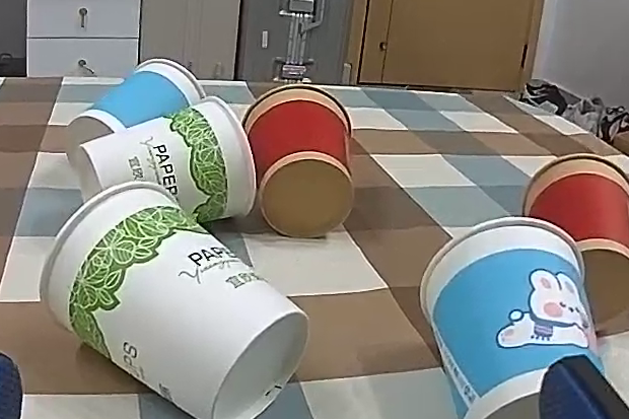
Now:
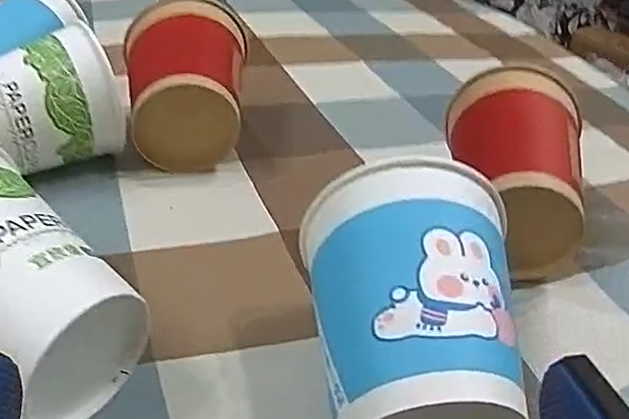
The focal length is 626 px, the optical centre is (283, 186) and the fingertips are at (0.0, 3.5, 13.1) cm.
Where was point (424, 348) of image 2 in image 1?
[537, 352]
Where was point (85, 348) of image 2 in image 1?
[262, 358]
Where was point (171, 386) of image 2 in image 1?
[315, 400]
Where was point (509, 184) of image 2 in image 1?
[586, 247]
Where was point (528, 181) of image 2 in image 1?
[601, 245]
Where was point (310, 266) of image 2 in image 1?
[432, 305]
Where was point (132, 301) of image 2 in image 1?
[301, 320]
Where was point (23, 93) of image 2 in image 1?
[171, 155]
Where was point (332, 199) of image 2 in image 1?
[453, 251]
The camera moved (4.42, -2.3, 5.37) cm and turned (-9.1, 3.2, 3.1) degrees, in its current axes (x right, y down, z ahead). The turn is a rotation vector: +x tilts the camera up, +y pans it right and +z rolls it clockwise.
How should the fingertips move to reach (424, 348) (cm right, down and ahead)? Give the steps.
In image 1: (537, 352)
Lens distortion: too large to triangulate
Estimated depth ≈ 16.6 cm
Right of the camera ≈ 3.9 cm
Down from the camera ≈ 4.5 cm
Offset = (right, down, depth) − fingertips = (3.9, 4.5, 16.6) − (0.0, 3.5, 13.1) = (3.9, 1.0, 3.5) cm
Is that point where the fingertips would close? no
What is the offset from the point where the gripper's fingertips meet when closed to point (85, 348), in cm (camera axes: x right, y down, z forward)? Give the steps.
In image 1: (262, 358)
Lens distortion: too large to triangulate
Estimated depth ≈ 18.4 cm
Right of the camera ≈ -6.2 cm
Down from the camera ≈ 5.1 cm
Offset = (right, down, depth) − fingertips = (-6.2, 5.1, 18.4) − (0.0, 3.5, 13.1) = (-6.2, 1.6, 5.3) cm
Is that point where the fingertips would close? no
